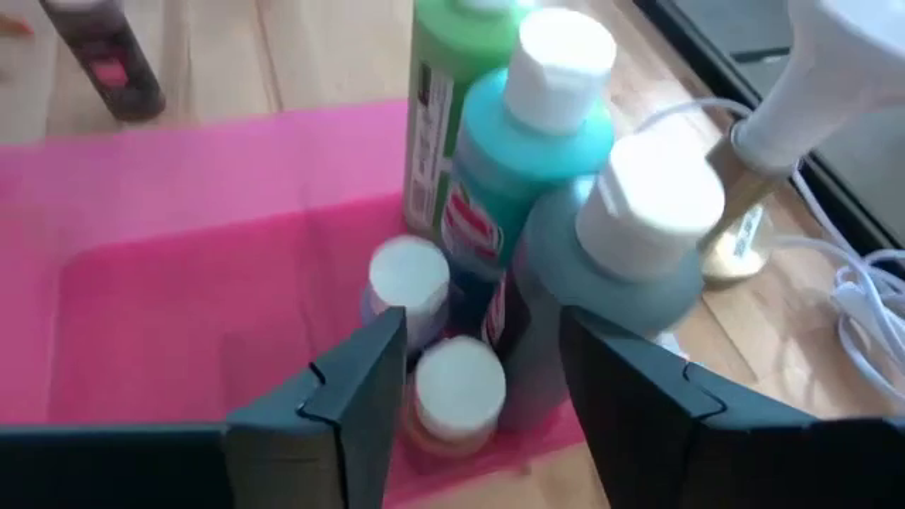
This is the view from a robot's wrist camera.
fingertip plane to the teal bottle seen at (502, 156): 1.7in.
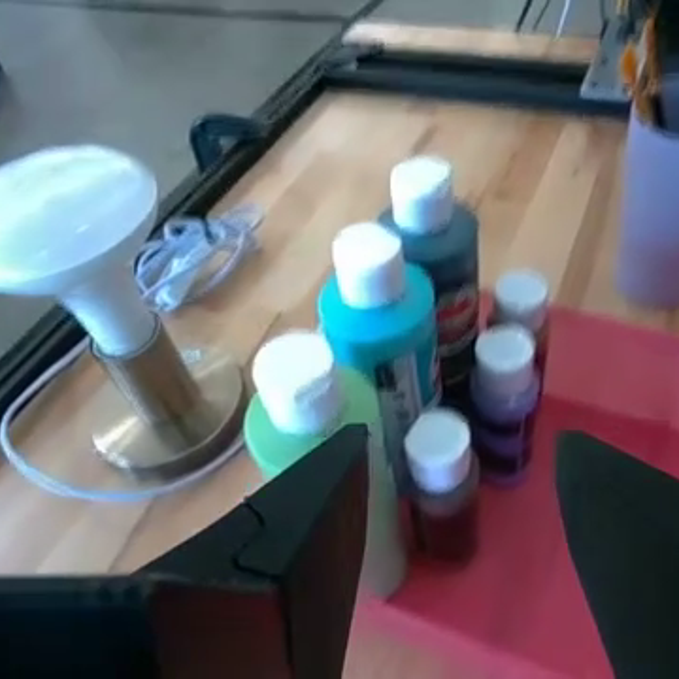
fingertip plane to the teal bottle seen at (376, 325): 5.2in.
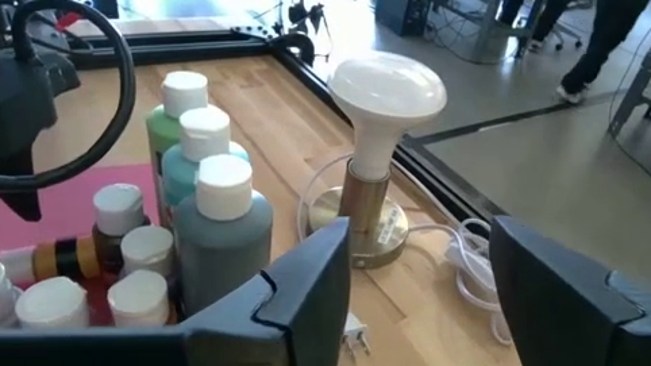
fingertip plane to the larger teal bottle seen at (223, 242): 3.6in.
